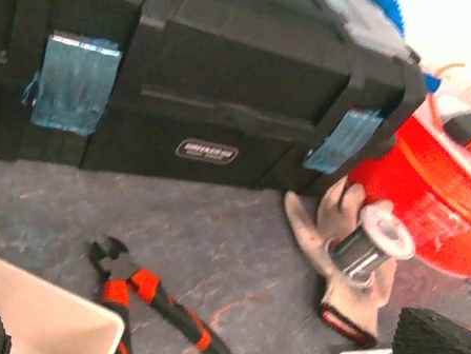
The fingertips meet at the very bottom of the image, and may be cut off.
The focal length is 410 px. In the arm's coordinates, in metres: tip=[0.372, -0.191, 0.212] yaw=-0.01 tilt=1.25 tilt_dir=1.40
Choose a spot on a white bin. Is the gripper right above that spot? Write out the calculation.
White bin: at (19, 318)
Going straight down, the gripper lands: below the picture
Error right in the picture ~ -0.052 m
Error up in the picture ~ 0.085 m
Picture right, in the arm's axes = (cos(yaw), sin(yaw)) = (cos(-0.01), sin(-0.01)) = (1.000, -0.010)
Picture up, in the arm's axes = (-sin(yaw), cos(yaw)) = (0.010, 1.000)
Move = error right * picture right + error up * picture up = -0.052 * (1.000, -0.010) + 0.085 * (0.010, 1.000) = (-0.051, 0.086) m
New position = tip + move = (0.372, -0.191) + (-0.051, 0.086) = (0.321, -0.105) m
Distance to move = sqrt((-0.051)**2 + 0.086**2) = 0.100 m
Lined up (within 0.02 m)? 0.100 >= 0.02, so no
